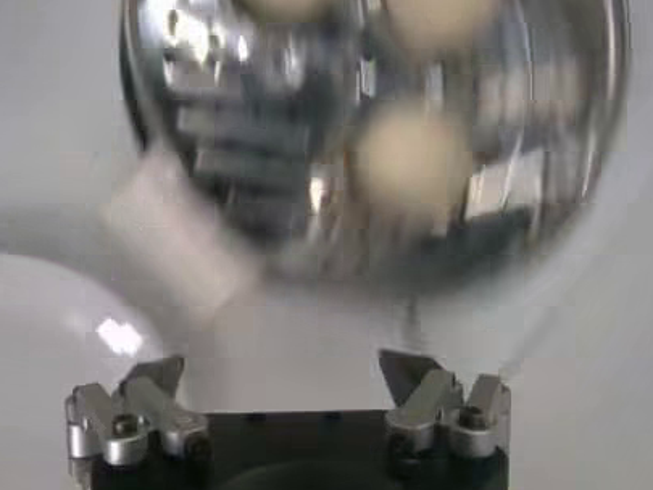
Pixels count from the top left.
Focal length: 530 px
Looking through the camera, the spot at 316,81 is about 35 cm away.
The 3D distance between the spot at 568,260 and the steamer @ 378,108 comes to 36 cm.
The depth of the steamer @ 378,108 is 36 cm.
Out of the spot at 270,136 and the spot at 568,260, closest to the camera is the spot at 270,136.
The real-world distance between the spot at 502,310 and the spot at 424,94 is approximately 29 cm.
Of the spot at 2,460 and the spot at 615,290, the lower depth value goes to the spot at 2,460.
In the real scene, the spot at 2,460 and the spot at 270,136 are separated by 34 cm, point to point.
The distance from the camera to the spot at 502,310 is 58 cm.
